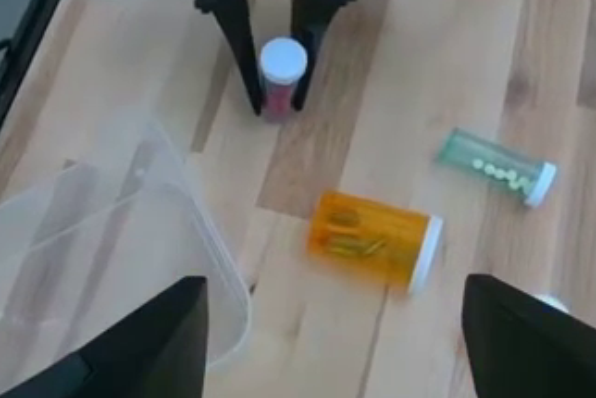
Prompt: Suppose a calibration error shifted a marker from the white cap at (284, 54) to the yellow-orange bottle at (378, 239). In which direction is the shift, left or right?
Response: right

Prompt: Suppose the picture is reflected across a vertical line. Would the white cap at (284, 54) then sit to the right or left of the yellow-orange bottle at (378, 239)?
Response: right

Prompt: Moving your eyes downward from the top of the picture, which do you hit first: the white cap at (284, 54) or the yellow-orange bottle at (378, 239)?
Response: the white cap

